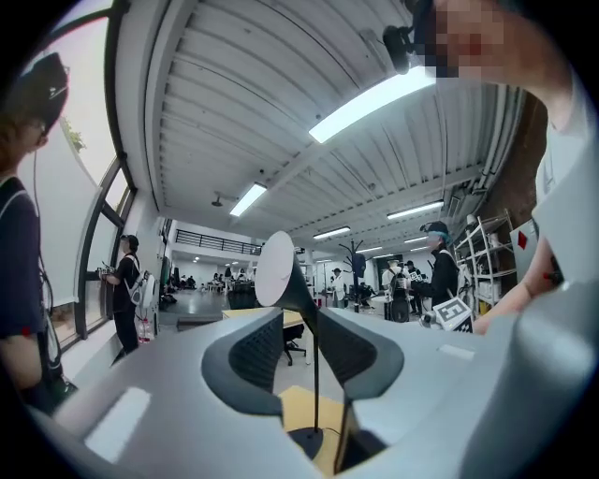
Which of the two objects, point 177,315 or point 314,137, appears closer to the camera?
point 314,137

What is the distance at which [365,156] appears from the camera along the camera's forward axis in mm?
1725

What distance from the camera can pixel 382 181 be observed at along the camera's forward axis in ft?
7.21

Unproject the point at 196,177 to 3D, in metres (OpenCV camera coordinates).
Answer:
(-1.754, -1.073, 2.004)

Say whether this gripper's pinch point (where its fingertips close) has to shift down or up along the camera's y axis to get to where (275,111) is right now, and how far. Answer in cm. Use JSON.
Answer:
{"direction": "up", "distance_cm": 138.3}

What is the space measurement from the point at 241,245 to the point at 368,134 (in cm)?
494.8

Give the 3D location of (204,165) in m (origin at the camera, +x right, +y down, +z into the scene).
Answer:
(-1.431, -1.141, 1.781)

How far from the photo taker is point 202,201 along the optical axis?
2722mm

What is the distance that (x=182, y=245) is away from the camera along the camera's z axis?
14.389ft

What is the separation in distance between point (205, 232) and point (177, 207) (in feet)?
5.98

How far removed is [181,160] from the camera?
160.0 cm

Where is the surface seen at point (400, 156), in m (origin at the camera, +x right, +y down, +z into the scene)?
(1.486, -1.211, 1.622)

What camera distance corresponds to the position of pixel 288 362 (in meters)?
1.63

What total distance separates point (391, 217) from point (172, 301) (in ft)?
20.51

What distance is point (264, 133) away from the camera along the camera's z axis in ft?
4.64

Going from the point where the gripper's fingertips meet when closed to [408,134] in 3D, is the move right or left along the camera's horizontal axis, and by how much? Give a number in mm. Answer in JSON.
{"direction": "right", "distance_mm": 1371}

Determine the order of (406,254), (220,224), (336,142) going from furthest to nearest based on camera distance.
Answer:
(406,254)
(220,224)
(336,142)

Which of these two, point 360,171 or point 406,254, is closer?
point 360,171

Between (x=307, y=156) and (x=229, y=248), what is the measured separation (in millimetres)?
4327

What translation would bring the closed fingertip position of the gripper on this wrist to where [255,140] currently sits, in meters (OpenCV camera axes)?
(-0.543, -1.283, 1.396)

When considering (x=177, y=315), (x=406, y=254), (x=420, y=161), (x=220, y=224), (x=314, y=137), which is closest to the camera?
(x=314, y=137)

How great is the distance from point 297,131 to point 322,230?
2.97m

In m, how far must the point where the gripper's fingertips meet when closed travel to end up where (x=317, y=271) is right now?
4.80

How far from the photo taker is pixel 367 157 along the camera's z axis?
1.74m

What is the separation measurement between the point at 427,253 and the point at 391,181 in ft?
11.71

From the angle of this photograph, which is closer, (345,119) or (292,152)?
(345,119)

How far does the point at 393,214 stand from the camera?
8.747 feet
